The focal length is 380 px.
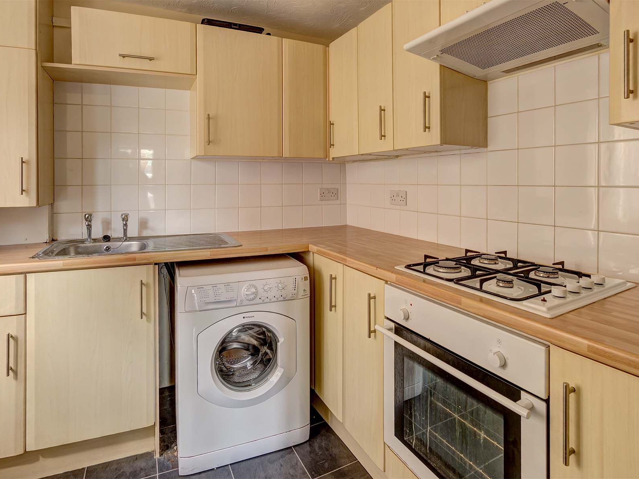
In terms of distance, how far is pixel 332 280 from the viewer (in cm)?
178

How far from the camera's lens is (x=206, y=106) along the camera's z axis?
1983mm

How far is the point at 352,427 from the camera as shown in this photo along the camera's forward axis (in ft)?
5.55

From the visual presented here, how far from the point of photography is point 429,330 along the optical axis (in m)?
1.21

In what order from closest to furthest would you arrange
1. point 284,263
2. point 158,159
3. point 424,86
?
1. point 424,86
2. point 284,263
3. point 158,159

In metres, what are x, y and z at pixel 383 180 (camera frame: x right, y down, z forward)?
(0.39, -0.36, 2.36)

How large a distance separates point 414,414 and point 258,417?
2.53 ft

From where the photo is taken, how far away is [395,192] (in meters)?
2.25

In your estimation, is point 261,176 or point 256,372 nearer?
point 256,372

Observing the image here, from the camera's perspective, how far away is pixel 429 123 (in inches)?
61.8

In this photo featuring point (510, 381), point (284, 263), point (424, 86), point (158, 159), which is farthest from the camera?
point (158, 159)

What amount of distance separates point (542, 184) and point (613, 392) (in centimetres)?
92

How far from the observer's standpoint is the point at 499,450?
1.01m

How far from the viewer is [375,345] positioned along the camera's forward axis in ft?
4.97

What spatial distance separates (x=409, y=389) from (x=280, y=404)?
0.72 m

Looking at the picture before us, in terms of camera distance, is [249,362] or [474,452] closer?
[474,452]

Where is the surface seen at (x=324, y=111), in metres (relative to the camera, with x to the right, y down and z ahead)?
(0.03, -0.76, 2.29)

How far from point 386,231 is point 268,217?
2.52 ft

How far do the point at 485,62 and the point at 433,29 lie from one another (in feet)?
0.80

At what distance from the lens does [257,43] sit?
2.08m

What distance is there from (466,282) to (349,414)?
34.9 inches

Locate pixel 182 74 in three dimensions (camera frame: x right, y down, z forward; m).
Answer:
(-0.71, -0.85, 1.96)

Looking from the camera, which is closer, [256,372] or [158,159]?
[256,372]
